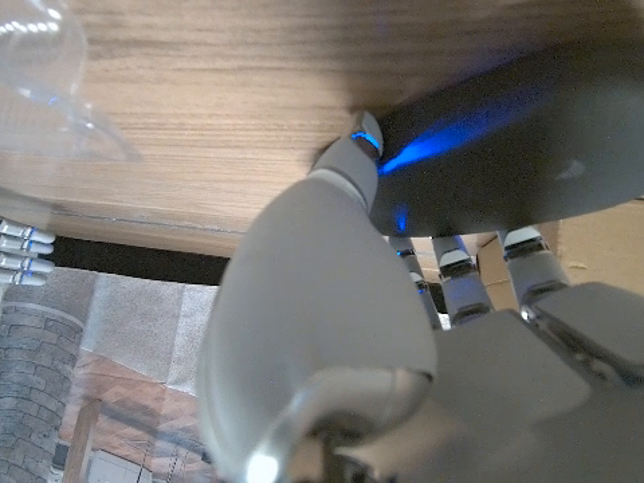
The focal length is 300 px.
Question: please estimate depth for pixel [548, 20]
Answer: approximately 8.5 centimeters

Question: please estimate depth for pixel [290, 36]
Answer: approximately 10.9 centimeters

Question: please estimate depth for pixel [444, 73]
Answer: approximately 10.7 centimeters

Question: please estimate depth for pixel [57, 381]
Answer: approximately 67.7 centimeters

